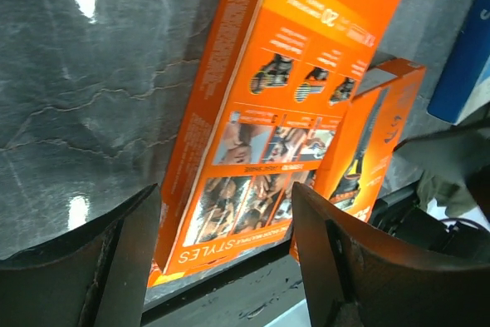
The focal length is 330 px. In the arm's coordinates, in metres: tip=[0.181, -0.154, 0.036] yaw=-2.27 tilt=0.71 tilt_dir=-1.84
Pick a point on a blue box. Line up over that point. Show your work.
Blue box: pixel (463, 87)
Spot straight below the gripper: (218, 186)
Gap right in the image ≈ 0.314 m
Gap up in the image ≈ -0.036 m (as if seen from straight overhead; perspective puts the point's pixel above the landing spot)
Image right, in the arm's axes = (cos(yaw), sin(yaw)) = (cos(-2.27), sin(-2.27)) = (-0.644, -0.765)
Image up, in the arm's axes = (-sin(yaw), cos(yaw)) = (0.765, -0.644)
Move = gap right × image right + gap up × image up = 0.314 × (-0.644, -0.765) + (-0.036) × (0.765, -0.644) = (-0.230, -0.217) m
Goal = tip + move = (0.181, -0.154) + (-0.230, -0.217) = (-0.049, -0.371) m
Distance to move = √((-0.230)² + (-0.217)²) = 0.316 m
Lined up before moving (within 0.02 m)? 0.316 ≥ 0.02, so no
